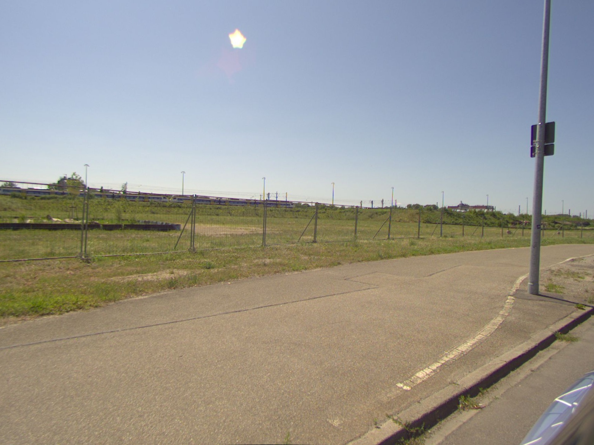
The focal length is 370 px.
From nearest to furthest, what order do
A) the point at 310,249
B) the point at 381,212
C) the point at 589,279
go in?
1. the point at 589,279
2. the point at 310,249
3. the point at 381,212

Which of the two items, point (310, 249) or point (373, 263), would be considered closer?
point (373, 263)

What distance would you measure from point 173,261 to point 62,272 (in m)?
2.88

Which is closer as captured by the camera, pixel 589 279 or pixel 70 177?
pixel 589 279

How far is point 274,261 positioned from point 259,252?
2352mm

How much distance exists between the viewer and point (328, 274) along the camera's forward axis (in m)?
8.63

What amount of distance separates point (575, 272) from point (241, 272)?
34.9ft

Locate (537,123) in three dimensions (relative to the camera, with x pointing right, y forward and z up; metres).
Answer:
(4.98, 8.03, 1.98)

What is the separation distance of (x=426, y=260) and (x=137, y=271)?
886 centimetres

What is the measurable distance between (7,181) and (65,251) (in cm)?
313

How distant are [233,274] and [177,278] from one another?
1229 millimetres

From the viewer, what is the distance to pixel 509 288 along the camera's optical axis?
8.29m

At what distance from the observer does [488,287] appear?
26.8ft

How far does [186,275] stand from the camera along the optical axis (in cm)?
770

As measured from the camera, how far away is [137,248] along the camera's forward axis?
1285cm

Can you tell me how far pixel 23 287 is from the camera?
591 centimetres

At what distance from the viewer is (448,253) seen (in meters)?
15.3

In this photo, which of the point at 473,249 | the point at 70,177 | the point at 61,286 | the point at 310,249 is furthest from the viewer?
the point at 70,177

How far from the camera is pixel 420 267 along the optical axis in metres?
10.5

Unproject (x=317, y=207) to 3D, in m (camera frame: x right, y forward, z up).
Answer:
(0.94, 17.57, 0.69)

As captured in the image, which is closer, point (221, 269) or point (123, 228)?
point (221, 269)

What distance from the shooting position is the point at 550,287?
8539 millimetres

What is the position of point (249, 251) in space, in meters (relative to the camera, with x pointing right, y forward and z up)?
(-1.69, 13.01, -1.01)
